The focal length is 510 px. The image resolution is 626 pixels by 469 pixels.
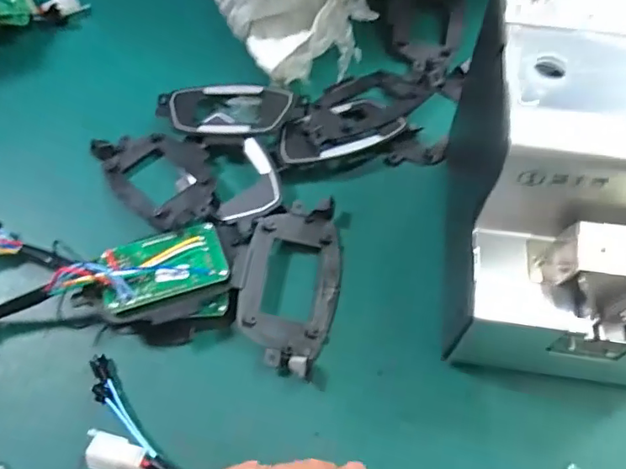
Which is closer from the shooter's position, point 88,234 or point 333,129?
point 333,129

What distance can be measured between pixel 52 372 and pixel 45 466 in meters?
0.054

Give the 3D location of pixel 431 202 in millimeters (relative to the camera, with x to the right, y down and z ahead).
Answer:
(88, -24, 381)

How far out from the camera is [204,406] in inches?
12.49

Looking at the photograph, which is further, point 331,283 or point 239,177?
point 239,177

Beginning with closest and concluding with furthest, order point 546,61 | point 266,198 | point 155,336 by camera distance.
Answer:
1. point 546,61
2. point 155,336
3. point 266,198

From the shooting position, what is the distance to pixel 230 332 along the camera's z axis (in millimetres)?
335

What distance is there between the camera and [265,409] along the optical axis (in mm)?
314

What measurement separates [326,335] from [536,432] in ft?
0.446

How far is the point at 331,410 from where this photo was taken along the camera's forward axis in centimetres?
31.1

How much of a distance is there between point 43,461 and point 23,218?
25.3cm

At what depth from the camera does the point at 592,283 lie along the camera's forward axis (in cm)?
24.3

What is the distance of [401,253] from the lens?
0.361m

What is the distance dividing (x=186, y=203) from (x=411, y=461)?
224 millimetres

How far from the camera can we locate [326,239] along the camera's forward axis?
0.362 metres

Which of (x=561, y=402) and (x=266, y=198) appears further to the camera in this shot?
(x=266, y=198)

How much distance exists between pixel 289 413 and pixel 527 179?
0.628 feet

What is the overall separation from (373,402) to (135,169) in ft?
0.812

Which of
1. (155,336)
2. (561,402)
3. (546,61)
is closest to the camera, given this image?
(546,61)

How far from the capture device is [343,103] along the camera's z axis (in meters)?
0.422

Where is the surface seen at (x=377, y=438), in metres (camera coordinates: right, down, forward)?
(0.039, 0.122, 0.307)

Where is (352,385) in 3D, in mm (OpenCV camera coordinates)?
(25, 93, 317)

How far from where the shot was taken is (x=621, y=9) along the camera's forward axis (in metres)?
0.262
